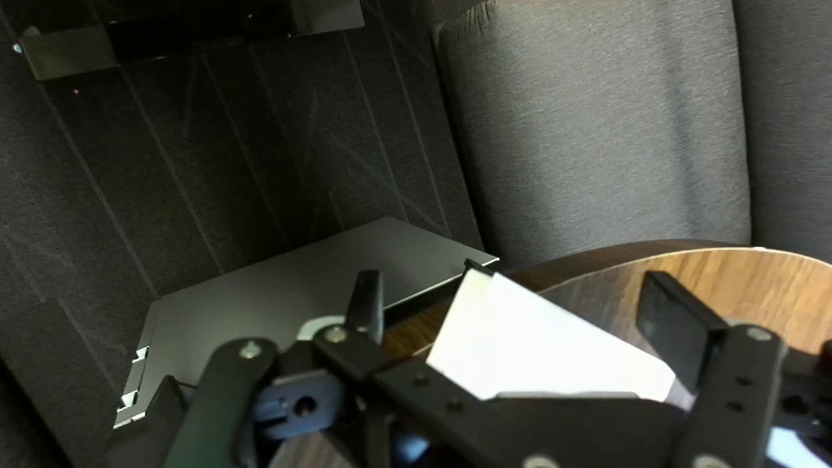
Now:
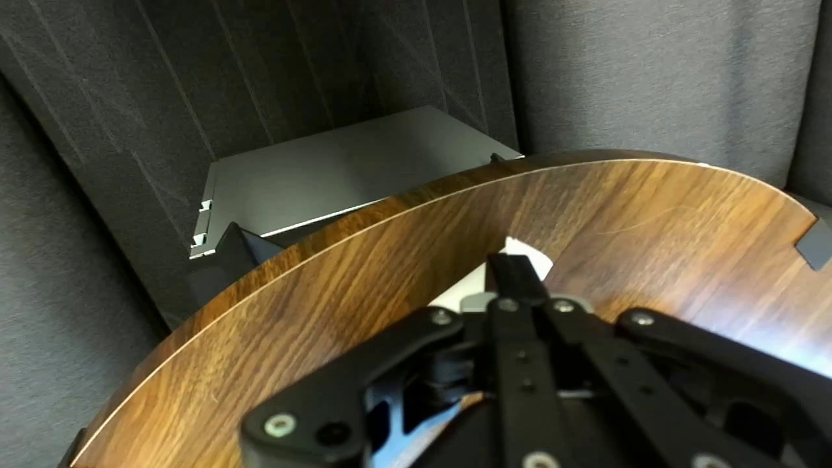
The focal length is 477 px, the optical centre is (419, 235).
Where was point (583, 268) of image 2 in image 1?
hidden
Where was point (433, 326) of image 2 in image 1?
on the gripper
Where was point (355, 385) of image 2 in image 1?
on the gripper
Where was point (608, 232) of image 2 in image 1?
hidden
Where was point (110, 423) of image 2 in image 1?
out of view
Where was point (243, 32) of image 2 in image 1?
[187, 161]
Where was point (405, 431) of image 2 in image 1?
moved
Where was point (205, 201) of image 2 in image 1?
[141, 349]
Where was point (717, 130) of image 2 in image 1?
[678, 213]
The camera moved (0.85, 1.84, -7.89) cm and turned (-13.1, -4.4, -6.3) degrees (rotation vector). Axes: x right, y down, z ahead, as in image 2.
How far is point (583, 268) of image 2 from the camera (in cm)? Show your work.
Match in image 1: hidden, so can't triangulate
Depth ≈ 30.3 cm
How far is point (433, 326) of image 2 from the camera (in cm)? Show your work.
Match in image 1: it moves with the camera, so can't triangulate
Depth ≈ 11.7 cm
